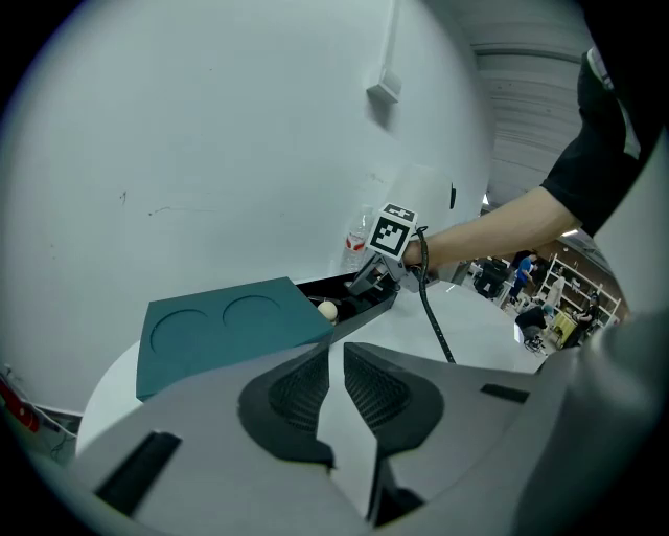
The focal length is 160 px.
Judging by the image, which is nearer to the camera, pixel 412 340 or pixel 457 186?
pixel 412 340

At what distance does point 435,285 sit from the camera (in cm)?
59.5

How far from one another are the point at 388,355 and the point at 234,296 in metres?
0.225

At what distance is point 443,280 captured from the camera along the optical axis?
42.22 inches

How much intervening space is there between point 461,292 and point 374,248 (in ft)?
2.000

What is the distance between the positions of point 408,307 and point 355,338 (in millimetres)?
212

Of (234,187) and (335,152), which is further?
(335,152)

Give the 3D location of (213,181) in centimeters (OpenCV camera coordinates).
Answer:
(-21.4, -15.5, 22.1)

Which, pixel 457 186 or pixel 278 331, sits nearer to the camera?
pixel 278 331

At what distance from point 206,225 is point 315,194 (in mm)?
238

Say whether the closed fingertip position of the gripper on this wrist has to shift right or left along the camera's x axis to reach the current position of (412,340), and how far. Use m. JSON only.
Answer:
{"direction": "right", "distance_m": 0.160}

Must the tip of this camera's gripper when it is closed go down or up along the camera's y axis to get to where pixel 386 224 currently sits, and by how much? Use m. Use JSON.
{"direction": "up", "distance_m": 0.124}

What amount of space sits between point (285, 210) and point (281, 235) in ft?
0.180

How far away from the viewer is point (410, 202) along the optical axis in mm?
340

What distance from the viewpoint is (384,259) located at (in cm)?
27.1

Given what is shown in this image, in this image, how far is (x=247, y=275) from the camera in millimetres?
335

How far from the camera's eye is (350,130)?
0.310 meters

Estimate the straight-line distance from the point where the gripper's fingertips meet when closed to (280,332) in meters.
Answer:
0.107

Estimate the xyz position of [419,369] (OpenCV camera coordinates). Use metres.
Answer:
(0.043, 0.050, 0.065)

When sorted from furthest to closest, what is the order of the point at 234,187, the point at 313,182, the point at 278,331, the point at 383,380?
1. the point at 313,182
2. the point at 234,187
3. the point at 278,331
4. the point at 383,380

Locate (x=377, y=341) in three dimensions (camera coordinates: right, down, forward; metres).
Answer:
(0.085, 0.143, 0.284)

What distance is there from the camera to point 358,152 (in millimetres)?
348

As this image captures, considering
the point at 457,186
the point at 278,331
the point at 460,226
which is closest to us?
the point at 278,331

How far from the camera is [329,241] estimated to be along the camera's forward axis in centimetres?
42.7

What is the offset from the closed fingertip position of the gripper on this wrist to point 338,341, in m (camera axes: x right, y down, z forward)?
(0.000, 0.079, 0.158)

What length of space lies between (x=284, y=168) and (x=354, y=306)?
1.150 feet

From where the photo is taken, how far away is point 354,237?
1.333ft
